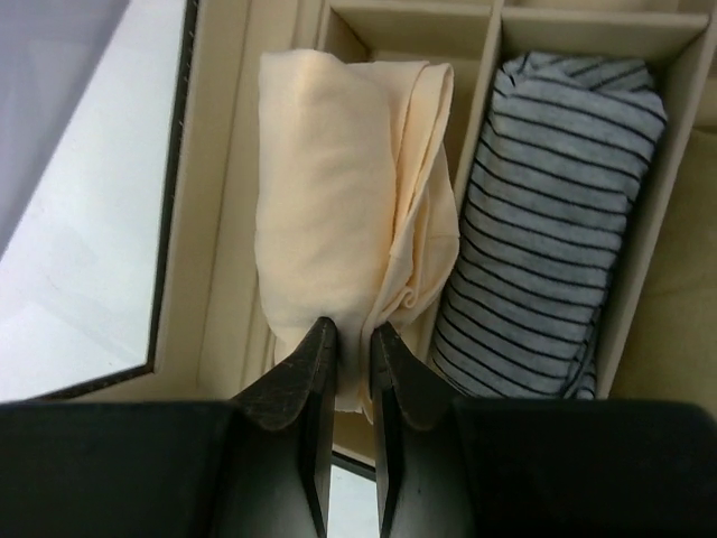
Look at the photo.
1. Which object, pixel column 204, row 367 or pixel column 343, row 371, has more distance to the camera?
Pixel column 204, row 367
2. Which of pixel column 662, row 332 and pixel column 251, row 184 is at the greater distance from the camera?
Pixel column 251, row 184
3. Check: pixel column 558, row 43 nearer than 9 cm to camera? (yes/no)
No
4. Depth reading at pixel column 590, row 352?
14.2 cm
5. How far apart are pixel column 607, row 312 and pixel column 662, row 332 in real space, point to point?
1.7 cm
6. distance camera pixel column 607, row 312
14.1 cm
